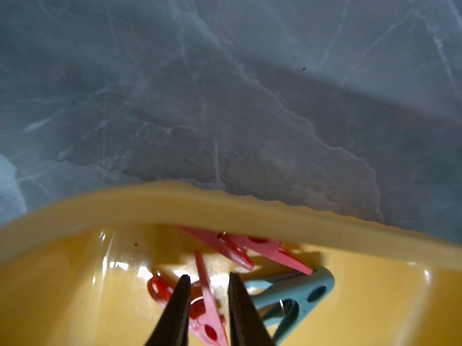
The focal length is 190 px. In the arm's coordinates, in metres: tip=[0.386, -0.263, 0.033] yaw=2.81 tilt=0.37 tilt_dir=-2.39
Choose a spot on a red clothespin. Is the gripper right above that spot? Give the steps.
Red clothespin: at (207, 321)
Spot straight below the gripper: (208, 266)
Gap right in the image ≈ -0.002 m
Gap up in the image ≈ -0.029 m
Image right, in the arm's axes = (cos(yaw), sin(yaw)) = (cos(2.81), sin(2.81)) = (-0.946, 0.326)
Image up, in the arm's axes = (-sin(yaw), cos(yaw)) = (-0.326, -0.946)
Move = gap right × image right + gap up × image up = -0.002 × (-0.946, 0.326) + (-0.029) × (-0.326, -0.946) = (0.011, 0.027) m
Target = tip + move = (0.386, -0.263) + (0.011, 0.027) = (0.397, -0.236) m
Length of the move = √(0.011² + 0.027²) = 0.029 m
Lined up (within 0.02 m)? 0.029 ≥ 0.02, so no
